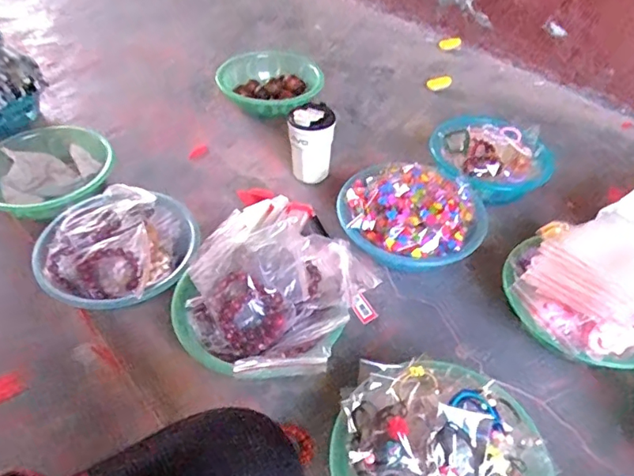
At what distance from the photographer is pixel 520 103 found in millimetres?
1278

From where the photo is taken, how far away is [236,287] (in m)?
0.690

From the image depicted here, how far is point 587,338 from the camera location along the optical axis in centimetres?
67.7

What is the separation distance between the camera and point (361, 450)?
1.868 feet

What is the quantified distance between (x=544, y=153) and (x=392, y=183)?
341 mm

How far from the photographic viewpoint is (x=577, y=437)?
666mm

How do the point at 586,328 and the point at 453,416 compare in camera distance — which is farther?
the point at 586,328

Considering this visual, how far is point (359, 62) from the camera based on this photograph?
1392 millimetres

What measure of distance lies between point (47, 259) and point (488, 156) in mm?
751

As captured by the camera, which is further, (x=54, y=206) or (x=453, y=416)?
(x=54, y=206)

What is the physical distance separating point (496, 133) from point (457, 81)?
329 millimetres

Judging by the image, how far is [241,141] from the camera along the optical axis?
3.626ft

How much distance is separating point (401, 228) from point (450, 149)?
27.8 cm

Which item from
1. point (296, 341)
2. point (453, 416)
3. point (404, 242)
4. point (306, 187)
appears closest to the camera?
point (453, 416)

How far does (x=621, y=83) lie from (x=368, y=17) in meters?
0.747

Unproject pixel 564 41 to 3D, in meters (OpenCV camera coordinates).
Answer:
(0.612, -0.485, 1.286)

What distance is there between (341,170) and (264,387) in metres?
0.494

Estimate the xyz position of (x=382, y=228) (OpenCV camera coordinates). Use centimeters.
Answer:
(10.2, -1.6, 81.7)

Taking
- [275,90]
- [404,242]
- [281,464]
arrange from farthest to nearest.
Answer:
[275,90]
[404,242]
[281,464]

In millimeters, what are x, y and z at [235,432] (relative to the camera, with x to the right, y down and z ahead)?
(-67, 160, 429)

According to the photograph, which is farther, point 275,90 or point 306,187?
point 275,90

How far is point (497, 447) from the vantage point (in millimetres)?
560

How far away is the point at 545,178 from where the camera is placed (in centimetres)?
95.7
